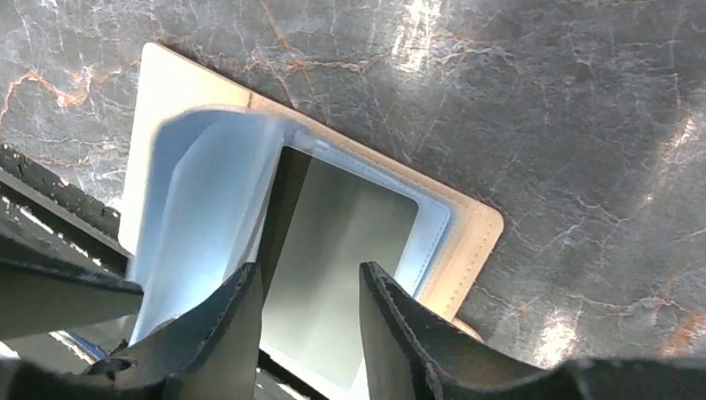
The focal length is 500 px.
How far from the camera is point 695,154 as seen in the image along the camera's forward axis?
135 mm

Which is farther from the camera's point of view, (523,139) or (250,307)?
(523,139)

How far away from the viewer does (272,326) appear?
0.210 metres

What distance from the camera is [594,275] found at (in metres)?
0.152

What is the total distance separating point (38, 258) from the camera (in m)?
0.126

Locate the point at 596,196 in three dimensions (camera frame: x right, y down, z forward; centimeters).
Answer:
(7.0, -0.1, 14.7)

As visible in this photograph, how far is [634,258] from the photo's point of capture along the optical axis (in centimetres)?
14.6

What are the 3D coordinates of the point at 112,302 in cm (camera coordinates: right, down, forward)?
(-7.6, 3.2, 15.0)

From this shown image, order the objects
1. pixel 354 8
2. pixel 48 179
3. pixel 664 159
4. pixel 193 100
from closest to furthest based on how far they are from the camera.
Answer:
pixel 664 159, pixel 354 8, pixel 193 100, pixel 48 179

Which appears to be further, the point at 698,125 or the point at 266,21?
the point at 266,21

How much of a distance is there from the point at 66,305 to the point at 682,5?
18.4 centimetres

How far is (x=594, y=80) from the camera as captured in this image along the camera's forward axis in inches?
5.54

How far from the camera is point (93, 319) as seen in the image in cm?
15.3

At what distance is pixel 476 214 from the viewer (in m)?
0.160

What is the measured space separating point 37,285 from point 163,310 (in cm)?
9.9

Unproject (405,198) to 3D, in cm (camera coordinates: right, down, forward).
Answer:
(1.7, 0.0, 16.8)

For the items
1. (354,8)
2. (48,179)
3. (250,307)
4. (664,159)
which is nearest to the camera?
(250,307)

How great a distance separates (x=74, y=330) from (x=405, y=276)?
0.737 feet

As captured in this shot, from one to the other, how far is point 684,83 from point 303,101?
114 millimetres

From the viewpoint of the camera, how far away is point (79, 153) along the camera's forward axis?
0.248m

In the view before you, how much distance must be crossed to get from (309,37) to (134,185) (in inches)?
4.60
